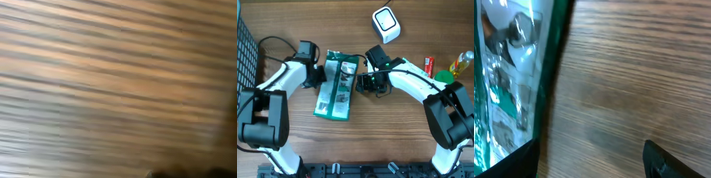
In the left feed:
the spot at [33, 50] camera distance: 89mm
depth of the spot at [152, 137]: 95mm
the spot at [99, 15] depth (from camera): 85mm
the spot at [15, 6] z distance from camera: 86mm
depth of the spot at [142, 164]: 98mm
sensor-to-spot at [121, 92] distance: 91mm
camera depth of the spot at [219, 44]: 85mm
